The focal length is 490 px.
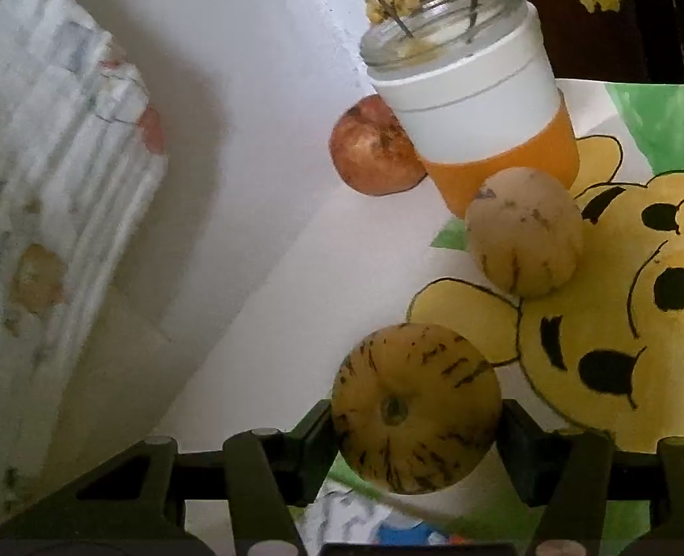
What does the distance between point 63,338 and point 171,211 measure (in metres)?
0.097

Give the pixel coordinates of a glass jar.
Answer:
(478, 104)

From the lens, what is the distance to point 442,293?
0.228m

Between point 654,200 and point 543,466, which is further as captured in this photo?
point 654,200

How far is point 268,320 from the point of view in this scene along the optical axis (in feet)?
0.928

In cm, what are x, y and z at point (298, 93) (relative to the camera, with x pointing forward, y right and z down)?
(31.0, -3.2, -12.2)

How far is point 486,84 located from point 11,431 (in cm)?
27.2

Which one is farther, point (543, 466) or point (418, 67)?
point (418, 67)

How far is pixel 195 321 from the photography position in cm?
28.8

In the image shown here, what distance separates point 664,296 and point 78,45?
10.89 inches

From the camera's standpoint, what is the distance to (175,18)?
24.5cm

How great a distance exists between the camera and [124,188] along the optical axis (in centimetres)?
22.1

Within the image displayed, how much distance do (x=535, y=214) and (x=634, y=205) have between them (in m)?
0.068

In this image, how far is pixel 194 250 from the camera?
0.928 feet

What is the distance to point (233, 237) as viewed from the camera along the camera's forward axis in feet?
0.977

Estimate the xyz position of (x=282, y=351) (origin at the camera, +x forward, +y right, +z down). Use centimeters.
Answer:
(25.9, -3.2, 3.9)

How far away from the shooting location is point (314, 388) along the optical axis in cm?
23.0

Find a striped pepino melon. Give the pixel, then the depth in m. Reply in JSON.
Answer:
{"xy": [416, 409], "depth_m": 0.114}

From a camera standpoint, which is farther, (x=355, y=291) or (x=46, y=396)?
(x=355, y=291)
